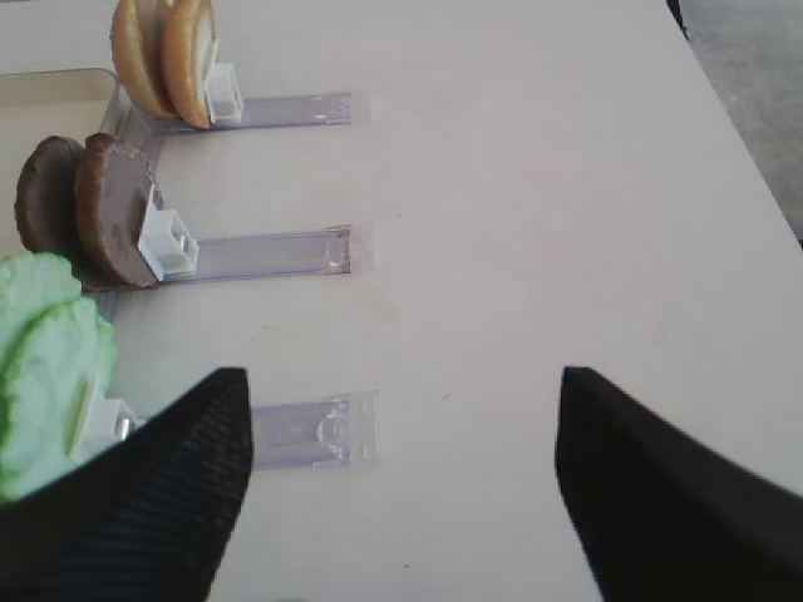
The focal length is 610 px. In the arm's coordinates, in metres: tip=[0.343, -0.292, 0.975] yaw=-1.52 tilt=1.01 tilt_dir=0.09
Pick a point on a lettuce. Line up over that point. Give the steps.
Lettuce: at (44, 364)
Going straight down, the gripper lands at: (426, 594)
Offset right in the picture ≈ -0.159 m
Offset up in the picture ≈ 0.074 m
Picture right, in the arm's axes = (cos(yaw), sin(yaw)) = (cos(-1.52), sin(-1.52)) = (0.051, -0.999)
Picture up, in the arm's axes = (-sin(yaw), cos(yaw)) = (0.999, 0.051)
Move = offset right × picture right + offset up × picture up = -0.159 × (0.051, -0.999) + 0.074 × (0.999, 0.051) = (0.066, 0.163) m
Target = tip + move = (0.343, -0.292) + (0.066, 0.163) = (0.409, -0.129) m
Distance to move = √(0.066² + 0.163²) = 0.176 m
Lined up before the move (within 0.02 m)? 0.176 ≥ 0.02, so no
